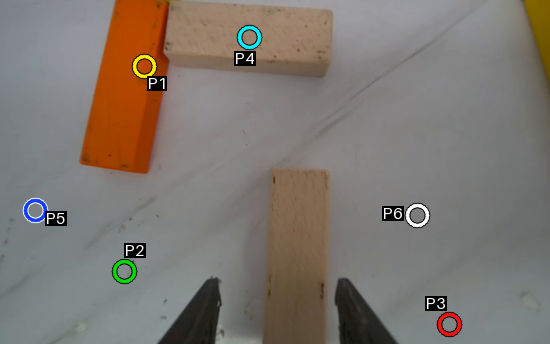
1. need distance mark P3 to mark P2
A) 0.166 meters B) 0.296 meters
A)
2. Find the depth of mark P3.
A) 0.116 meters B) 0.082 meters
A)
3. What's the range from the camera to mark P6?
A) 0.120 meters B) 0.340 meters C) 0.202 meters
A)
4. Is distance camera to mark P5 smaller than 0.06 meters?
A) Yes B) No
B)
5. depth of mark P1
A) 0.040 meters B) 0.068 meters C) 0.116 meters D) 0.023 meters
C)
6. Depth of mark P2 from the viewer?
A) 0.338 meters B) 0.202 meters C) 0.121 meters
C)
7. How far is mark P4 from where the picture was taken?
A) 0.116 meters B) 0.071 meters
A)
